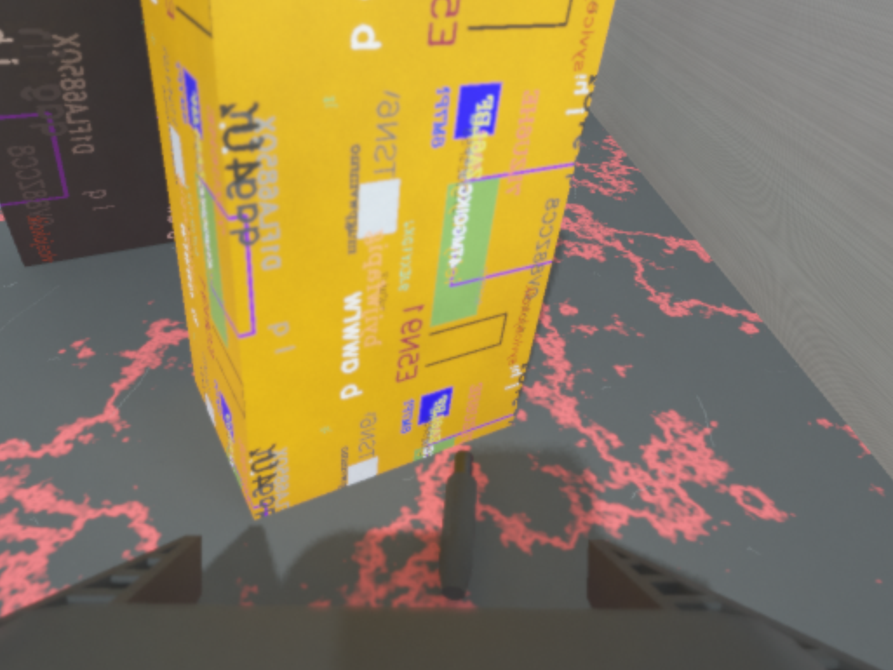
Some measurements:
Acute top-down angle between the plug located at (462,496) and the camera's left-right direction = 85 degrees
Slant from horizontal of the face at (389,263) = 90 degrees
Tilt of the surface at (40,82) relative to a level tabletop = 55 degrees
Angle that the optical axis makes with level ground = 36 degrees
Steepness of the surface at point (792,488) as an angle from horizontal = 0 degrees
